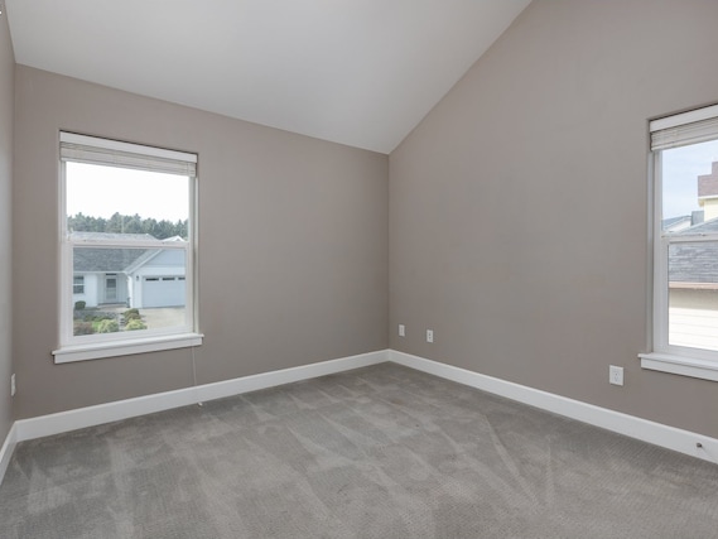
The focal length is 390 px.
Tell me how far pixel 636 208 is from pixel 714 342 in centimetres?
93

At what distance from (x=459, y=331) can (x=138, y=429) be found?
9.10 ft

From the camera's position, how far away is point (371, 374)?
4009 mm

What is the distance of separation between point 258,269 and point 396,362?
1928mm

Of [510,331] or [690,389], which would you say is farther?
[510,331]

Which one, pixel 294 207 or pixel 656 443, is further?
pixel 294 207

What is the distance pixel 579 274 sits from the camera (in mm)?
2886

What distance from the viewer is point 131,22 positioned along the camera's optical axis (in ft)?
7.93

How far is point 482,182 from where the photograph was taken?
351 cm

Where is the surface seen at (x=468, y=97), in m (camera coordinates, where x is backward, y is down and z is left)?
(-3.60, -1.58, -1.01)

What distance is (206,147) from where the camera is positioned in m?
3.21

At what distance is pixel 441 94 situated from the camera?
12.4 feet

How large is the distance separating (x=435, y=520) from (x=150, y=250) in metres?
2.73

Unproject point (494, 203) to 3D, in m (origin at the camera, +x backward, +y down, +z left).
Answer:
(-3.43, -0.57, -1.18)

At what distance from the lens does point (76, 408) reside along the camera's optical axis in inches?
104

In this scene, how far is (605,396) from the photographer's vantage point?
2.75 meters

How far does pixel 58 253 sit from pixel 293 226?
1851mm

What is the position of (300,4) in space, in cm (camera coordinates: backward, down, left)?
(-262, -180, 40)

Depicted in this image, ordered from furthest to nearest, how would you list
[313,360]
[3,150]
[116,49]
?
[313,360], [116,49], [3,150]

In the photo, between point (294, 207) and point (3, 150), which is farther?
point (294, 207)

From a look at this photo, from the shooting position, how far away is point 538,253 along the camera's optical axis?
3134mm

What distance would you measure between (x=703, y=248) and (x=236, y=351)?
3451 millimetres

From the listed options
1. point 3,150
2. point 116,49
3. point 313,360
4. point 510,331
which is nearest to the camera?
point 3,150
